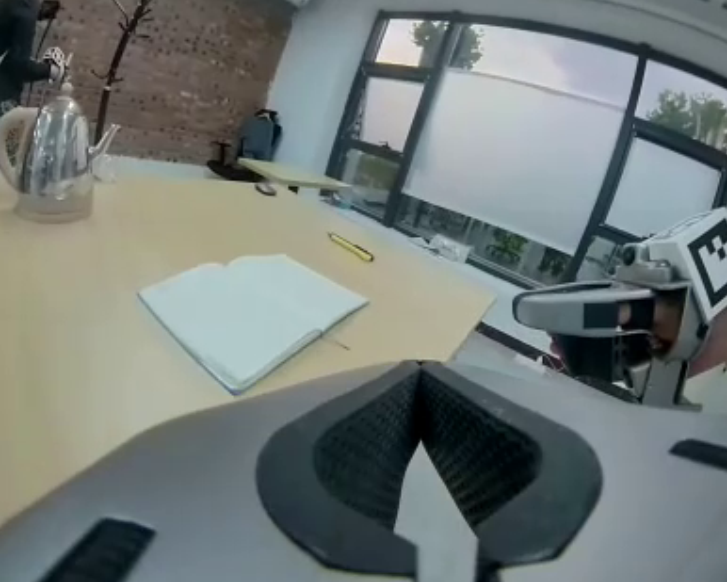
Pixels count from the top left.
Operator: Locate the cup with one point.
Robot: not in frame
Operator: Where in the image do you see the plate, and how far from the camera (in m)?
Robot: no plate in this image
Operator: What's the camera depth reading for the notebook at 253,315? Round it.
Robot: 0.4 meters
